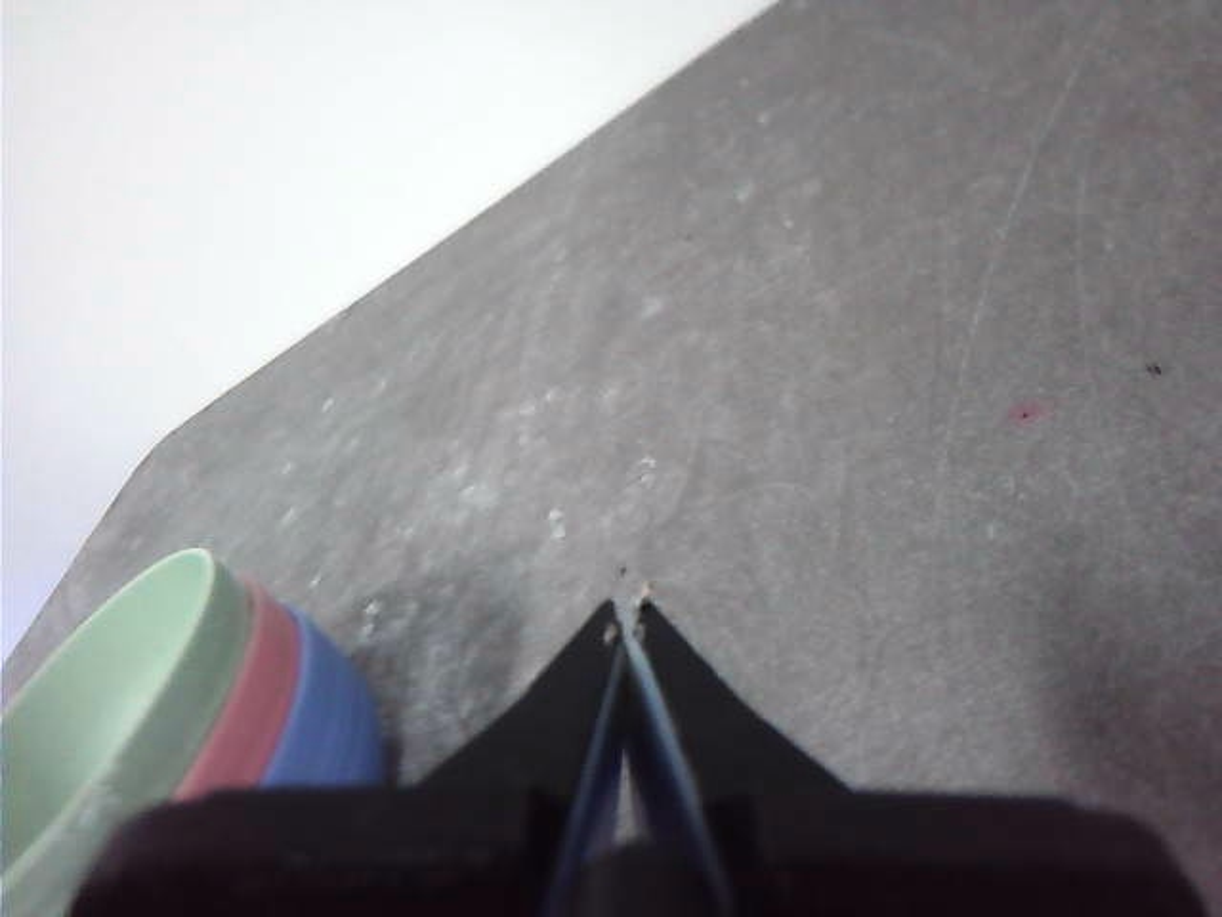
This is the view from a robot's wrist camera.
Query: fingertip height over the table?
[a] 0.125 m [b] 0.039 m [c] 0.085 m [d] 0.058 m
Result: a
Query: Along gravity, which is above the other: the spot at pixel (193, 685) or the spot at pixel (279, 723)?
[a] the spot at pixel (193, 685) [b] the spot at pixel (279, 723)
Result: a
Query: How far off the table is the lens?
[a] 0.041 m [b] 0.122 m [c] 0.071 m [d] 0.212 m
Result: d
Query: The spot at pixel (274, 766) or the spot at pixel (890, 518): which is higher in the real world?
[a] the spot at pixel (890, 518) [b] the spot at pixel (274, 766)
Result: b
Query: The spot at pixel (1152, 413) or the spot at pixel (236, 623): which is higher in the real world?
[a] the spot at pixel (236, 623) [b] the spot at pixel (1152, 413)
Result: a
